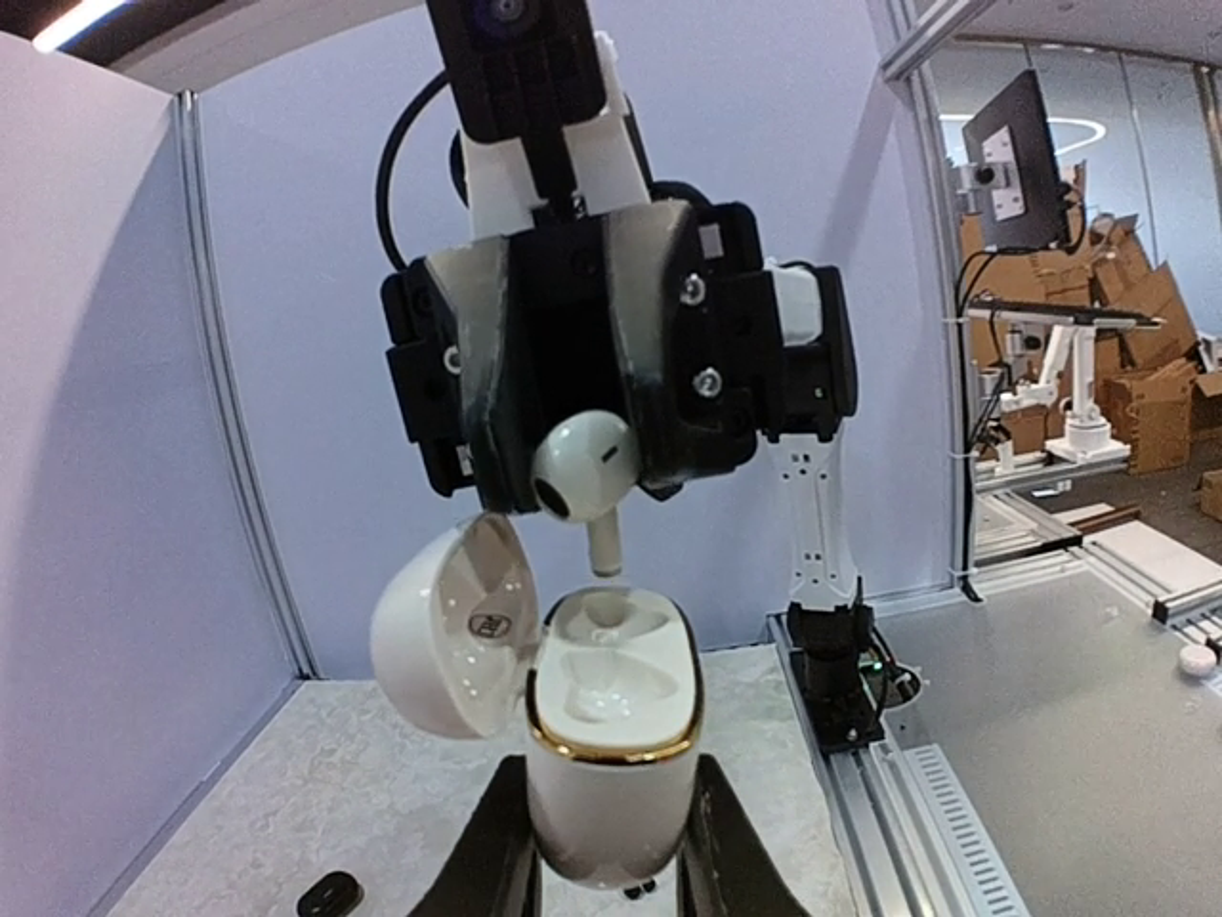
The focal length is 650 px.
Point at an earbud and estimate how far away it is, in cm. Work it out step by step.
Location: (587, 463)
Endpoints: (544, 508), (627, 426)
Size in the image = √((627 − 544)² + (508 − 426)²) = 117 px
Actual size ≈ 1.8 cm
Depth = focal length × actual size ÷ size in the image = 650 × 1.8 ÷ 117 = 10.0 cm
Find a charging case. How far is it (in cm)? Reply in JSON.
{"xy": [604, 677], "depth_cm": 8.0}
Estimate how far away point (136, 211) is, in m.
0.686
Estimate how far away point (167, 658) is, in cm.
66.0
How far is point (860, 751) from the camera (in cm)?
57.1
